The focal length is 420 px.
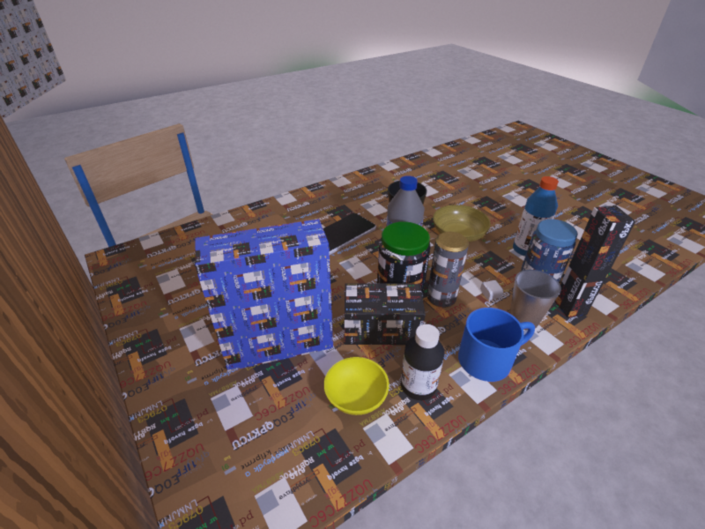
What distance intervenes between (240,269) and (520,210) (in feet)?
2.377

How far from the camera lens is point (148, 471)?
1.748 ft

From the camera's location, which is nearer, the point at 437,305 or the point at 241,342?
the point at 241,342

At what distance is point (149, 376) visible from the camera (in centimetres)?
64.0

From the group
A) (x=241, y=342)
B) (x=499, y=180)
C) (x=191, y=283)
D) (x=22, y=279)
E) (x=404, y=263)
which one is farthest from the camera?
(x=499, y=180)

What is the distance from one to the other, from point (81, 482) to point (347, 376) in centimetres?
35.8

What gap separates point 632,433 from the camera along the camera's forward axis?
1566mm

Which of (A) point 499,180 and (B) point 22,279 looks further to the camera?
(A) point 499,180

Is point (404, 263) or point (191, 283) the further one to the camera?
point (191, 283)

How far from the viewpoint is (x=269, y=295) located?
1.883 feet

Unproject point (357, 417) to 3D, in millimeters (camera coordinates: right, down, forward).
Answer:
(7, 214, 590)

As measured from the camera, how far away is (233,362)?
638 mm

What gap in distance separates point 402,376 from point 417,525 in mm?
983

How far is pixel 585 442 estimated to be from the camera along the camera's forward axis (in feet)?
5.051

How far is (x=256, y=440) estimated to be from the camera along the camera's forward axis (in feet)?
1.851

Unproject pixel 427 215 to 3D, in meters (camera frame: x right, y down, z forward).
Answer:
(0.175, -0.114, 0.980)

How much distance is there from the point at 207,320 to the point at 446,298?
415 mm

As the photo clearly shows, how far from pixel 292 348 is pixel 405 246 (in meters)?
0.240

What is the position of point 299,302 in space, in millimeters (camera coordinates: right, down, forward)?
(-75, 54, 598)

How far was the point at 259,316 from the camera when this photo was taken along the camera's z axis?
23.38 inches

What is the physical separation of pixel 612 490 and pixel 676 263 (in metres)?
0.968

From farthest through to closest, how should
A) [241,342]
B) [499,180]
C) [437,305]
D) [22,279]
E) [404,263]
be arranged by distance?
[499,180], [437,305], [404,263], [241,342], [22,279]

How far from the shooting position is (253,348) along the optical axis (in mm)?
631
